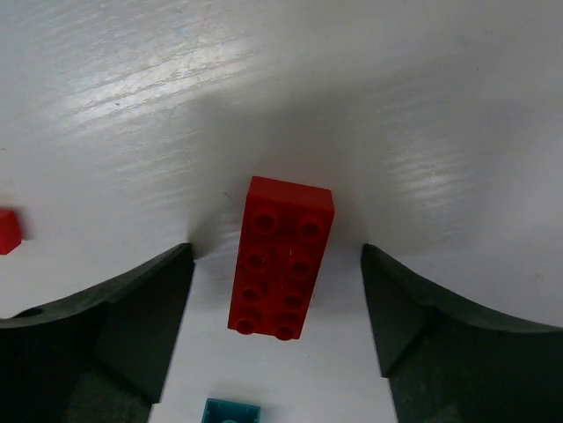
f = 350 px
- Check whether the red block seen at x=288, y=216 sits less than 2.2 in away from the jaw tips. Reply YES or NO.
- YES
